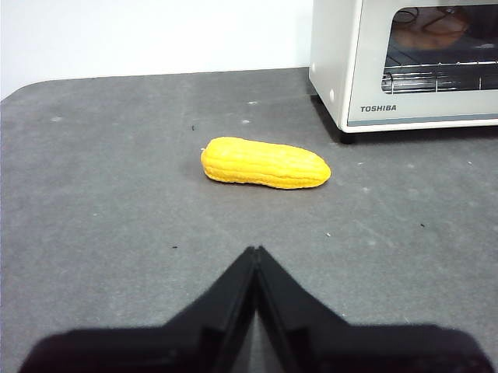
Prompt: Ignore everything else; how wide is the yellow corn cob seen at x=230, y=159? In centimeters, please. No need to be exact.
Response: 4 cm

